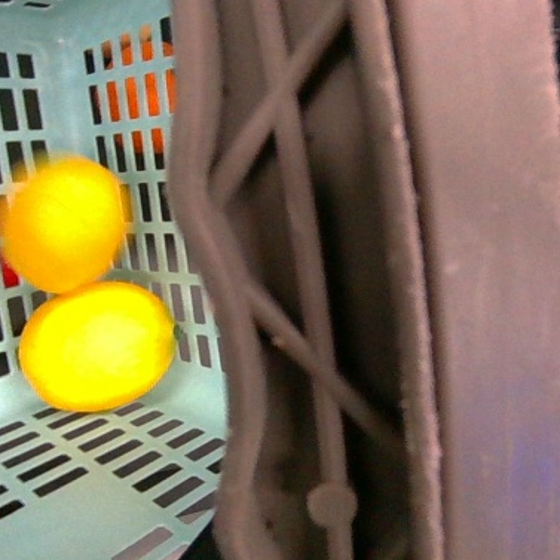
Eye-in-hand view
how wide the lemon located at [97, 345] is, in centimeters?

7

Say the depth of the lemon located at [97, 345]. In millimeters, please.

283

